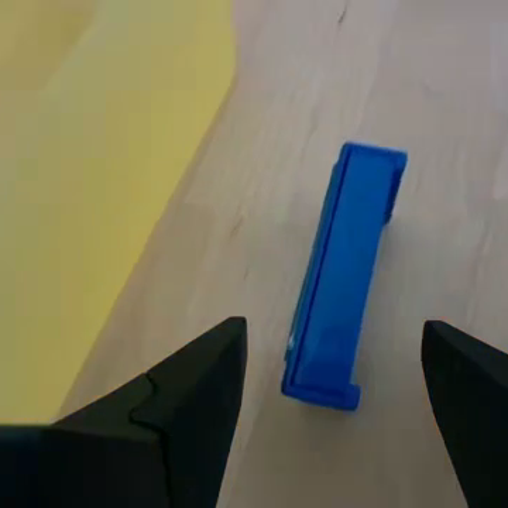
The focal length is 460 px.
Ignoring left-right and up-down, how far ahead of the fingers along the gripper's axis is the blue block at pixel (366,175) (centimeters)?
2.4
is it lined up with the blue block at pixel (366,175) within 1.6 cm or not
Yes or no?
no
